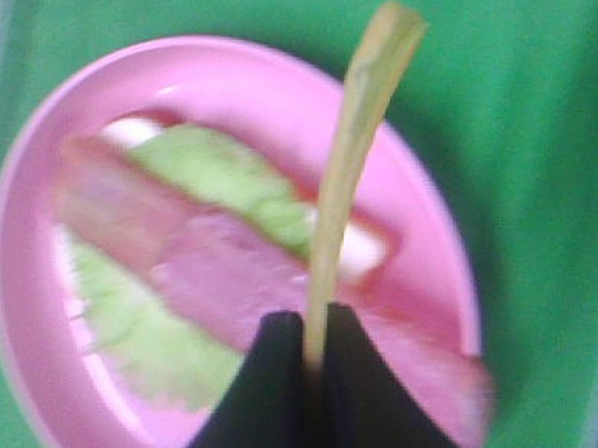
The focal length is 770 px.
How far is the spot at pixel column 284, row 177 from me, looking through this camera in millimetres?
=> 293
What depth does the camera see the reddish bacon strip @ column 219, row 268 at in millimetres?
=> 298
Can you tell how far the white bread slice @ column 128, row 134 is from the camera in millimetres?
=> 315
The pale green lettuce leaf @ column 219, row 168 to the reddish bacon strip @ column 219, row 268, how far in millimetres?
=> 39
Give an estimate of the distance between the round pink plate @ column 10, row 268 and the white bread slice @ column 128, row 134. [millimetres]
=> 83
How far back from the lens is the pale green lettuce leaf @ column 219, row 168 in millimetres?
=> 300
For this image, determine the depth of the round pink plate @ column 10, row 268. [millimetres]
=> 340
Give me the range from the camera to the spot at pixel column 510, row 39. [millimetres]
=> 287
